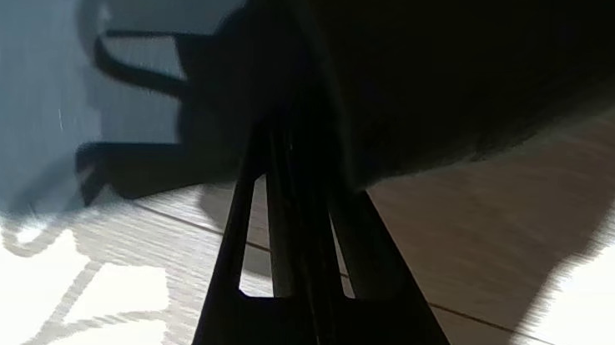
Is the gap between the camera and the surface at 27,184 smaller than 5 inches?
No
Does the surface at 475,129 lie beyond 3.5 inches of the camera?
Yes
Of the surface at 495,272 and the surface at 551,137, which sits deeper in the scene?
The surface at 495,272
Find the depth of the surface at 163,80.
6.1 inches
